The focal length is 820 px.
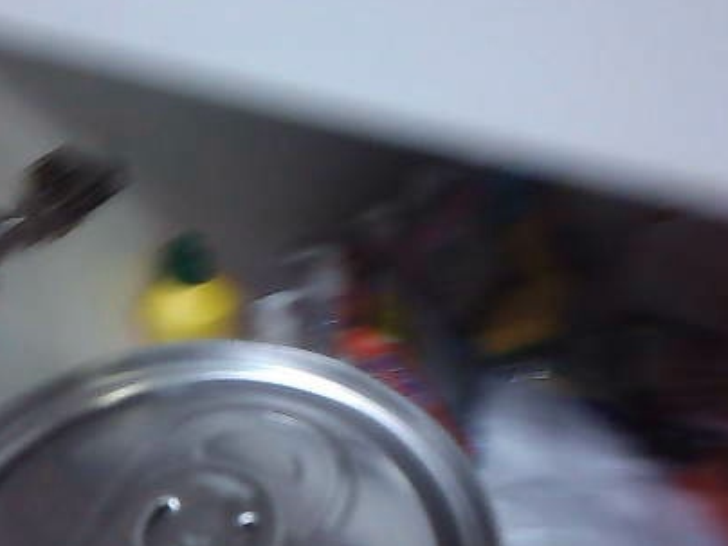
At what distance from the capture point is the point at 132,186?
50.7 centimetres

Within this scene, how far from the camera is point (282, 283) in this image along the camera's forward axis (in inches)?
27.13

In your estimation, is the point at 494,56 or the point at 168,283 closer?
the point at 494,56

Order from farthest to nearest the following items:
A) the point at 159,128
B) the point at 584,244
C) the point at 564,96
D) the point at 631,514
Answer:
the point at 584,244, the point at 631,514, the point at 159,128, the point at 564,96

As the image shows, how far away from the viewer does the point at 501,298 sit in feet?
2.646

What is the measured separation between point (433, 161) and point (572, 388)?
30.9cm

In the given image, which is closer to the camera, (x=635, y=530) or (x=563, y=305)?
(x=635, y=530)

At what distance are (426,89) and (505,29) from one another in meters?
0.028

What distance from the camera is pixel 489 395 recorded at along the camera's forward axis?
72.8 centimetres

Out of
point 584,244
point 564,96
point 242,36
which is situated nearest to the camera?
point 564,96

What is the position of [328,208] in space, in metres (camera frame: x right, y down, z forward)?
(-0.032, -0.058, 0.735)

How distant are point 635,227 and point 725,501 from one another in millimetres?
305

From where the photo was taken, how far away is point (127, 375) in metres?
0.084

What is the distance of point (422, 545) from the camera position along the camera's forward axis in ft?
0.234

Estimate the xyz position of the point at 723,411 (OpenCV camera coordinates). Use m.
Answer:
(0.250, 0.098, 0.595)

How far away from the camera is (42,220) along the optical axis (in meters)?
0.448

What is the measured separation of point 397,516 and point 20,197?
0.407 m

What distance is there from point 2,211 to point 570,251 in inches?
22.19

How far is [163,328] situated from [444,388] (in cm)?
29.2

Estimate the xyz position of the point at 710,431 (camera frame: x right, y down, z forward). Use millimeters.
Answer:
(238, 110, 586)

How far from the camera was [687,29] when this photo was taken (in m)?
0.197

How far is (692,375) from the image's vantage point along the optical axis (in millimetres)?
710
